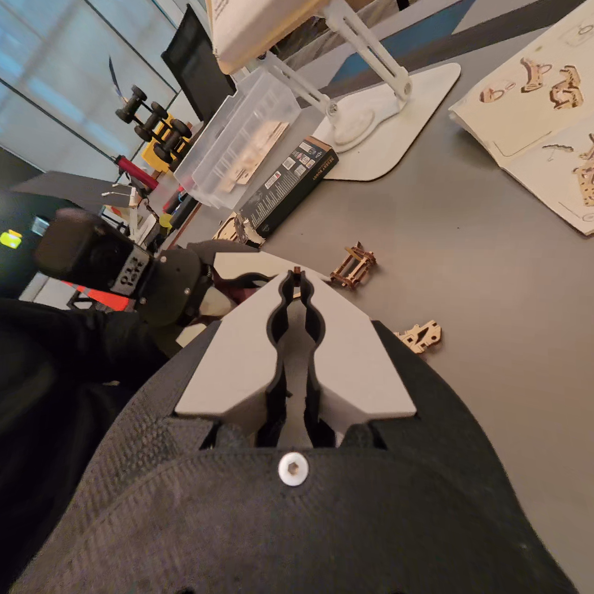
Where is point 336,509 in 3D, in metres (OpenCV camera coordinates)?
(0.007, 0.038, 0.044)

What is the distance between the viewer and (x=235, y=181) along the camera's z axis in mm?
528

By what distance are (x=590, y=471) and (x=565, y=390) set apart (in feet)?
0.116

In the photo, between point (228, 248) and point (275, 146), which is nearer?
point (228, 248)

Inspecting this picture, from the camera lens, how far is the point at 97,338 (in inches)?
14.41

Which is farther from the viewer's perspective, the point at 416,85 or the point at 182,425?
the point at 416,85

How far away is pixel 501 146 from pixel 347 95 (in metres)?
0.338

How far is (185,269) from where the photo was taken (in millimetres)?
216

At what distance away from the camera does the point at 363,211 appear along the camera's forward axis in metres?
0.284

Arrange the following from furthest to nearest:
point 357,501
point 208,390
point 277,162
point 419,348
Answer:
point 277,162 > point 419,348 > point 208,390 > point 357,501

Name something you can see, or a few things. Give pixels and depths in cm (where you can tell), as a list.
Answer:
- black carton (289, 183): 36.7 cm
- small ladder-like wooden assembly (353, 270): 25.5 cm
- clear plastic box (238, 144)
- white stand (385, 128): 31.9 cm

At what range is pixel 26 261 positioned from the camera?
2.890m

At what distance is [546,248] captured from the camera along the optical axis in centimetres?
16.1

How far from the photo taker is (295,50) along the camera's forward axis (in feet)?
11.859

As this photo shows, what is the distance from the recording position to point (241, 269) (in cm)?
21.1

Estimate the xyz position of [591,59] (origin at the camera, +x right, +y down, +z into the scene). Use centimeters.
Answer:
(21.2, -17.1, 17.9)

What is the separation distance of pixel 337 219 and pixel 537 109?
0.602 ft

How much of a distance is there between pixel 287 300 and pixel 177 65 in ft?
6.660
